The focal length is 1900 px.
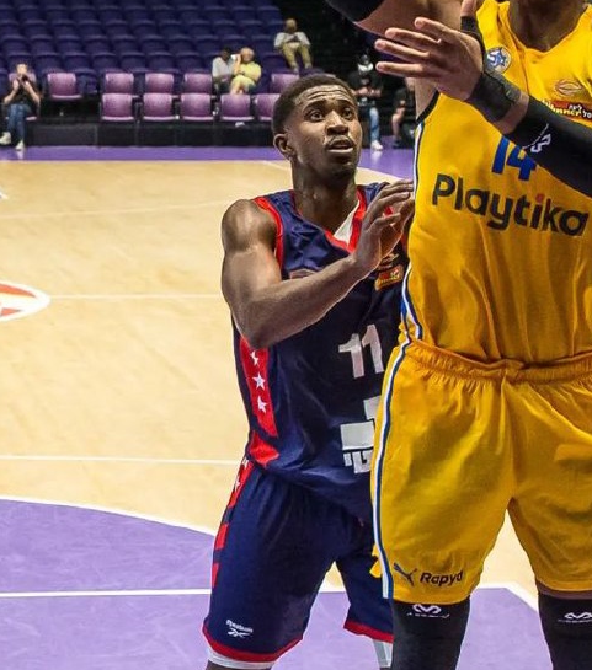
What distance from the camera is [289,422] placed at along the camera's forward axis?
4.06m

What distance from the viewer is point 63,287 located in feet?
43.1

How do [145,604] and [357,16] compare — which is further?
[145,604]

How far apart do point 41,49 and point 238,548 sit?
22.3 metres

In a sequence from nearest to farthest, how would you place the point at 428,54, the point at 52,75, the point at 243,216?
the point at 428,54
the point at 243,216
the point at 52,75

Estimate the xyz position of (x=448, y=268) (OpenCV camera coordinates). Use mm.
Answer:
(280, -122, 3475)

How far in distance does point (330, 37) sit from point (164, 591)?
22.7m

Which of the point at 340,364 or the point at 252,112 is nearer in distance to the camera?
the point at 340,364

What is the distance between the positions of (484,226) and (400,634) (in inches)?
31.6

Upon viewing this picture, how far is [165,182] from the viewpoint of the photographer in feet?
66.8

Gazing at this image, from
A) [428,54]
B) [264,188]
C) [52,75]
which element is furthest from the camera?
[52,75]

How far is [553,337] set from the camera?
3490 millimetres

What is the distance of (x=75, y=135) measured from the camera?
2499 centimetres

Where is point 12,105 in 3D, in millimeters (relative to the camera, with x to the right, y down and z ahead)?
(-3606, -2935, 24317)

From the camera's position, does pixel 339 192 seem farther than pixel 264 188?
No

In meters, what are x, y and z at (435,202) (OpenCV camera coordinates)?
(0.25, -0.24, 3.46)

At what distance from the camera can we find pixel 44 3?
26933 mm

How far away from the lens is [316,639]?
19.7 ft

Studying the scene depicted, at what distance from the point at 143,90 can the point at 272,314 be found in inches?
861

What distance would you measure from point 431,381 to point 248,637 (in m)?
0.82

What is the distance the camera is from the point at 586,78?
3.44m

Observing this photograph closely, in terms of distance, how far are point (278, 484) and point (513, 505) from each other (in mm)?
619

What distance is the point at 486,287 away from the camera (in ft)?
11.4
